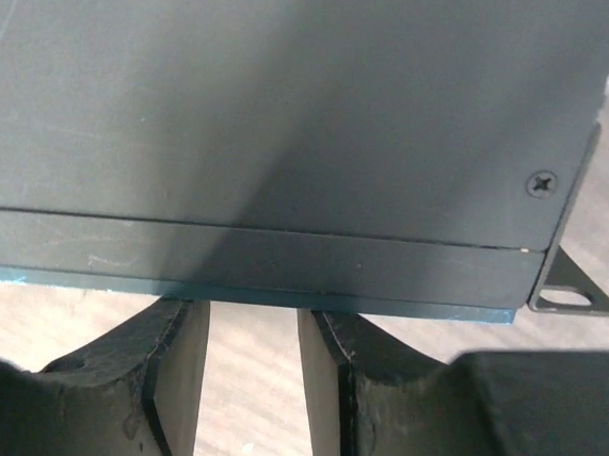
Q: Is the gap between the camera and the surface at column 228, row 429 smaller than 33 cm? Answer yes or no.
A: yes
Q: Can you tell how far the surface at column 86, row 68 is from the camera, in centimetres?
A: Estimated at 7.8 cm.
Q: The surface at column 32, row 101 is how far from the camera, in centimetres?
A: Approximately 8.0 cm.
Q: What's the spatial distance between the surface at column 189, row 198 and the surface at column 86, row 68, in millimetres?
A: Roughly 30 mm.
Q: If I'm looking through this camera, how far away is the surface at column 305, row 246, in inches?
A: The camera is 3.7 in from the surface at column 305, row 246.
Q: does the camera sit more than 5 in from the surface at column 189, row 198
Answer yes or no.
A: no
